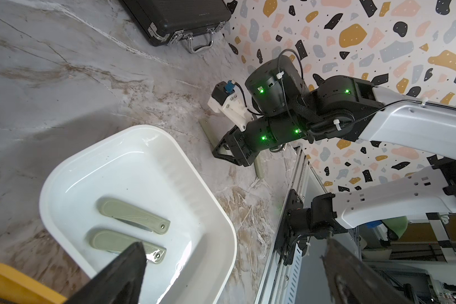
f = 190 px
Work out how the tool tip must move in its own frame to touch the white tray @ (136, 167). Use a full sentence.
In the gripper's frame, the offset from the fingertips to the white tray @ (136, 167) is 15.4 cm left, 7.6 cm down and 18.4 cm forward.

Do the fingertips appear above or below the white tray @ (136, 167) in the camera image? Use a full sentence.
The fingertips appear below the white tray @ (136, 167) in the camera image.

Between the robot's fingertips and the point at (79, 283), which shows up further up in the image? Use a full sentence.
The robot's fingertips are further up in the image.

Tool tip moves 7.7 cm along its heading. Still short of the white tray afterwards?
yes

